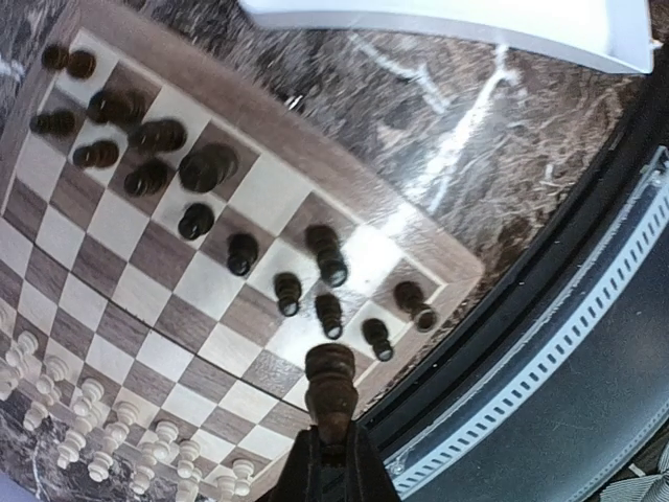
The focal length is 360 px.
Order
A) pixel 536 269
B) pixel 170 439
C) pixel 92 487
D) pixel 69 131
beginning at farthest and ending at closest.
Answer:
pixel 92 487, pixel 536 269, pixel 170 439, pixel 69 131

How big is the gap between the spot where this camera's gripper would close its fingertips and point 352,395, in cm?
1.5

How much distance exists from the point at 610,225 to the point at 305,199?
245 mm

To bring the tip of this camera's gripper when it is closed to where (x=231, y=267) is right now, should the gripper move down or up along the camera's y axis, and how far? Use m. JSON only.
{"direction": "up", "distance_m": 0.047}

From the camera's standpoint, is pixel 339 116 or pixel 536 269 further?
pixel 536 269

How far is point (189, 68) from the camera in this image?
0.149 meters

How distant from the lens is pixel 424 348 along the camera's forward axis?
0.798 feet

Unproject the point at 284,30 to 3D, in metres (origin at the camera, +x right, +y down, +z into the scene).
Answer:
(-0.022, -0.120, 0.169)

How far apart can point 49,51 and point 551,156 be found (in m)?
0.294

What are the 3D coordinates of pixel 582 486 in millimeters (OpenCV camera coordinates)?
(403, 366, 375)

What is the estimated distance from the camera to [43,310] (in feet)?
0.592

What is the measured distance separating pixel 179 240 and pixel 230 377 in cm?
8.9

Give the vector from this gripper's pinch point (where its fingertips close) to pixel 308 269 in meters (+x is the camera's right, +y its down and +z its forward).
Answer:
(-0.011, -0.045, 0.096)

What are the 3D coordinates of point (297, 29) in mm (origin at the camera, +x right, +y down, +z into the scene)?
(-15, -121, 170)

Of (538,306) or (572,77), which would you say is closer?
(572,77)

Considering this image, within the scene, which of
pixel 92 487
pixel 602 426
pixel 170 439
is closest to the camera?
pixel 170 439

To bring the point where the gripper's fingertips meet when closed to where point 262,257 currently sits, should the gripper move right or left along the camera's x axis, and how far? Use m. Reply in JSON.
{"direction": "left", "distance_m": 0.035}

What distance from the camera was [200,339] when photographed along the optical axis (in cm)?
19.6

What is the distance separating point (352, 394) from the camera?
0.097 metres

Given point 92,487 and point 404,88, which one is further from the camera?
point 92,487

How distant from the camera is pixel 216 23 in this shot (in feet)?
0.536

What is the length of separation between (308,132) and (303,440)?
13.5 cm

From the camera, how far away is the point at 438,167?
0.662 feet

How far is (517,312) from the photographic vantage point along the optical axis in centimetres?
24.2

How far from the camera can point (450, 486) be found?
1.006 feet

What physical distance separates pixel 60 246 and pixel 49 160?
0.050 metres

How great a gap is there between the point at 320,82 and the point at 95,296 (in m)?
0.178
